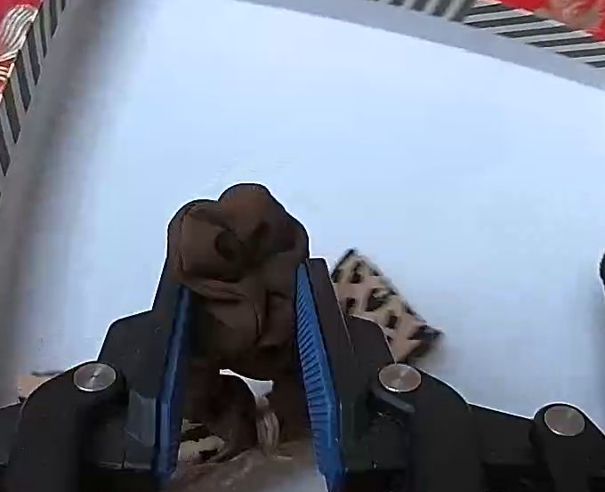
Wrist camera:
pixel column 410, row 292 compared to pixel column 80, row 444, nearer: pixel column 80, row 444
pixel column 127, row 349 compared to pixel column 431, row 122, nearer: pixel column 127, row 349
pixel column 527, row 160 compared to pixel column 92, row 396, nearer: pixel column 92, row 396
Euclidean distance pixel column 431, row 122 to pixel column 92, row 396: 8 in
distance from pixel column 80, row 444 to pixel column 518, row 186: 9 in
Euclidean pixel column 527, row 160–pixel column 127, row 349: 9 in
